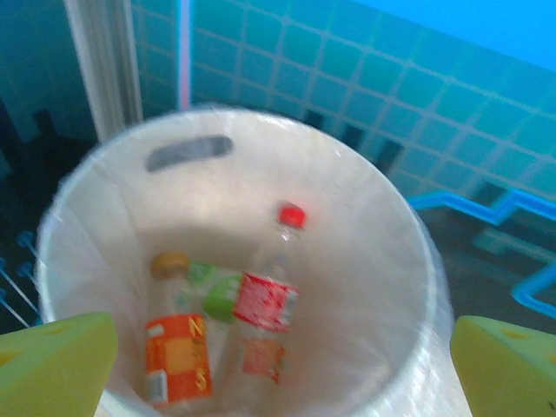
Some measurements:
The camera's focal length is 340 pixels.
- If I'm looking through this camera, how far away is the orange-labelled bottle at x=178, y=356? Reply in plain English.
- Roughly 12.0 inches.
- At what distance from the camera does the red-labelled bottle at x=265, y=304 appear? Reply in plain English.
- Somewhere near 13.2 inches.
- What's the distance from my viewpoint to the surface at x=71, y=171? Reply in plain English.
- The depth is 15.7 inches.
